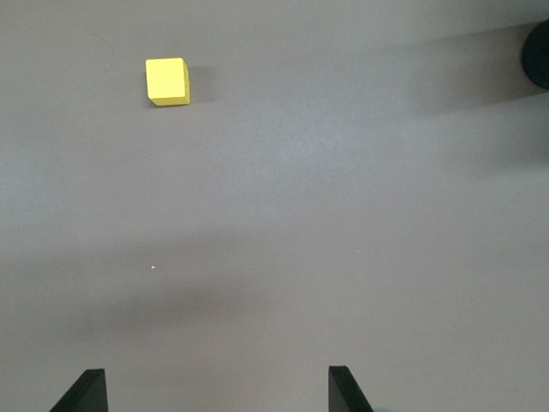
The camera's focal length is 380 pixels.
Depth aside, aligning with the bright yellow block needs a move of 8.2 cm to the left and 22.9 cm up.
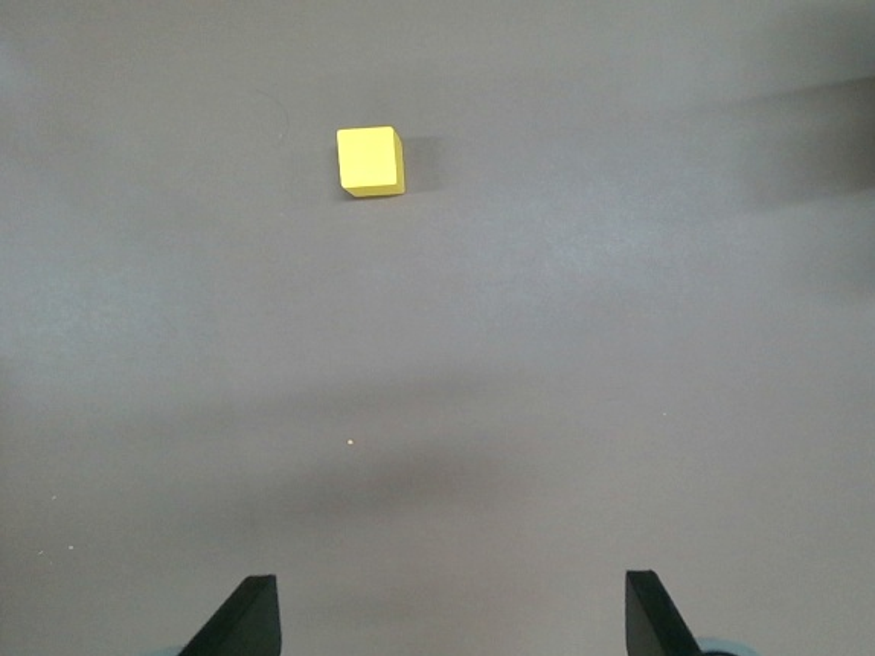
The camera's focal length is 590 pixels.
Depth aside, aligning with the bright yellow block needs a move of 8.8 cm to the left and 20.3 cm up.
